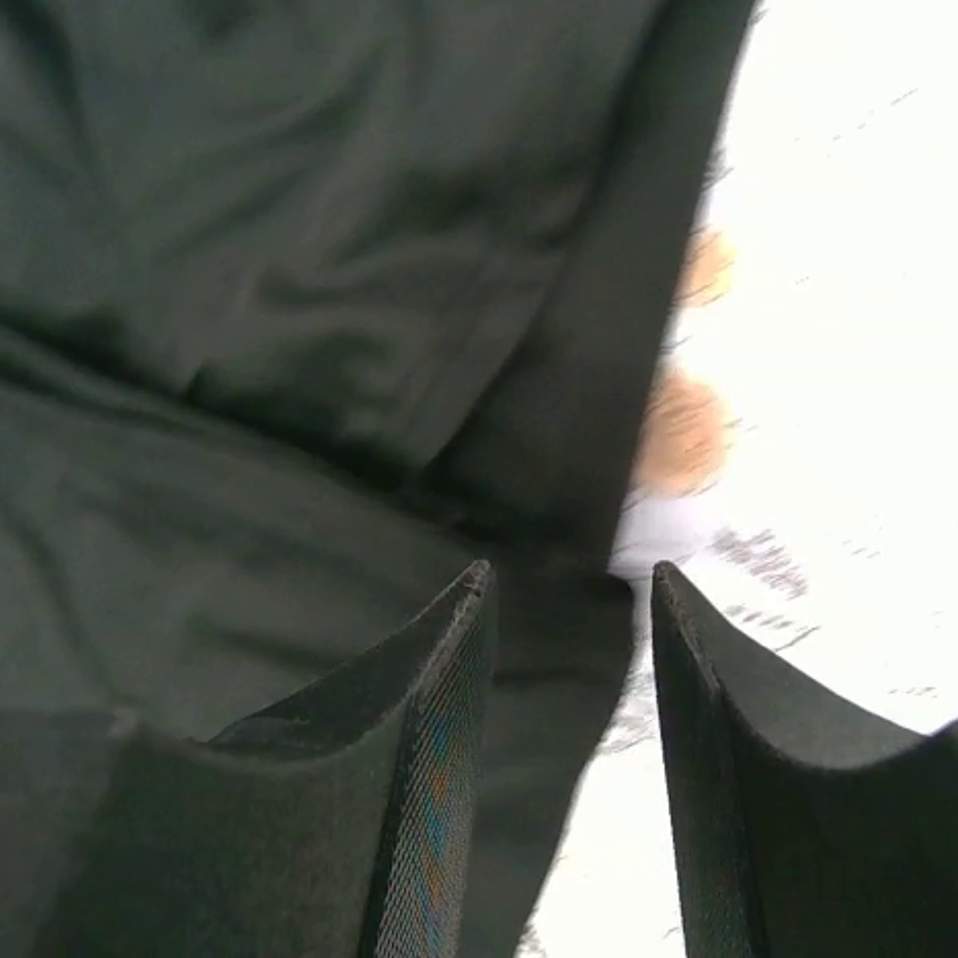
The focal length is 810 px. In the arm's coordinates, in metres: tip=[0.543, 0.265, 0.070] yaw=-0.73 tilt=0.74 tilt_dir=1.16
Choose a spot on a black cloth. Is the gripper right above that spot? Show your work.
Black cloth: at (302, 259)
Where the gripper would land: (631, 517)
Error right in the image ~ -0.086 m
Error up in the image ~ 0.064 m
Image right, in the arm's axes = (cos(yaw), sin(yaw)) = (cos(-0.73), sin(-0.73)) = (0.745, -0.667)
Image up, in the arm's axes = (-sin(yaw), cos(yaw)) = (0.667, 0.745)
Move = error right * image right + error up * image up = -0.086 * (0.745, -0.667) + 0.064 * (0.667, 0.745) = (-0.021, 0.105) m
New position = tip + move = (0.543, 0.265) + (-0.021, 0.105) = (0.522, 0.370) m
Length of the move = sqrt((-0.021)**2 + 0.105**2) = 0.107 m
Lined up (within 0.02 m)? 0.107 >= 0.02, so no
